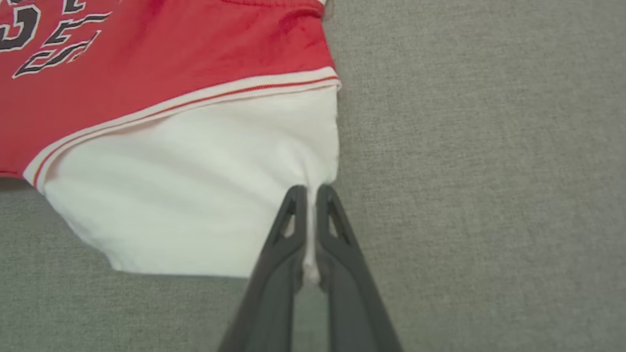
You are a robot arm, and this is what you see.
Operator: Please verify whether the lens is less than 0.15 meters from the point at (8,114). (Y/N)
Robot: N.
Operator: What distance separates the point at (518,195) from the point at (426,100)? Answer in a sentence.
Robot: Between the point at (518,195) and the point at (426,100), the distance is 0.068 meters.
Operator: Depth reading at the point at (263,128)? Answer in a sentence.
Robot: The point at (263,128) is at a depth of 0.166 meters.
